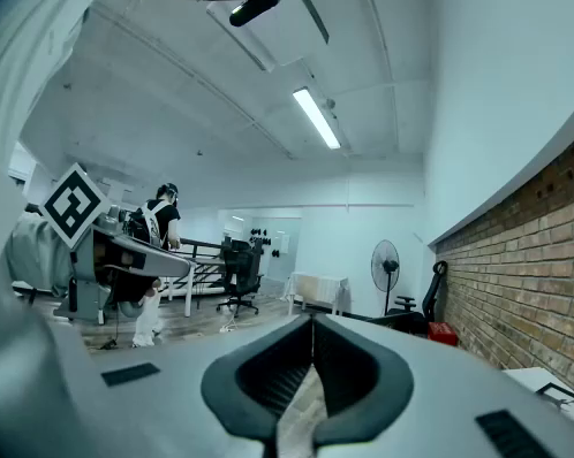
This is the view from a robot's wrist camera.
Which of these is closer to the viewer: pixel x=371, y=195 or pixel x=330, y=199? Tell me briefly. The nearer one is pixel x=371, y=195.
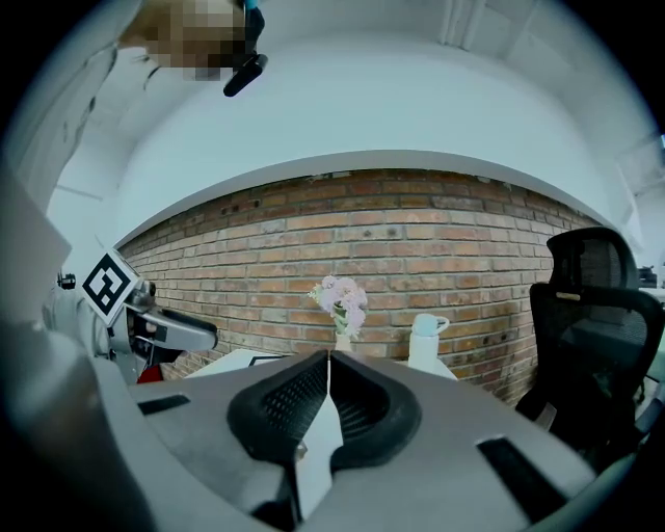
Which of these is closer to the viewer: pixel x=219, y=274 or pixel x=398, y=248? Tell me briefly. The nearer one is pixel x=398, y=248.
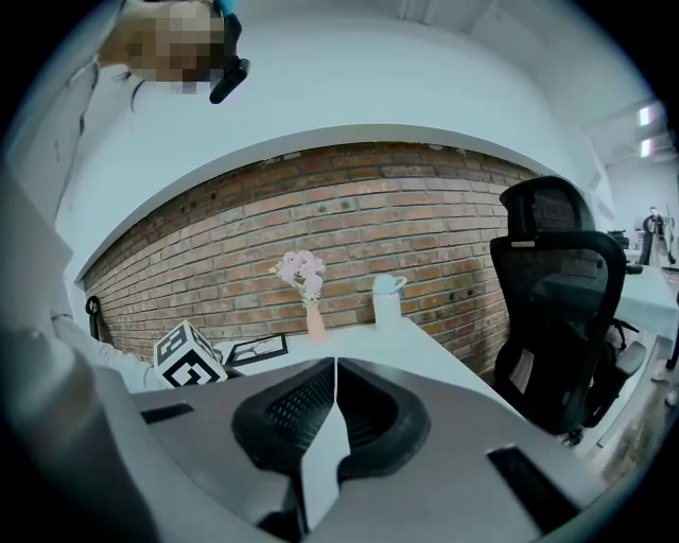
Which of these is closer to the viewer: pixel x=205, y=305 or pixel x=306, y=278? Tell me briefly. The nearer one is pixel x=306, y=278.
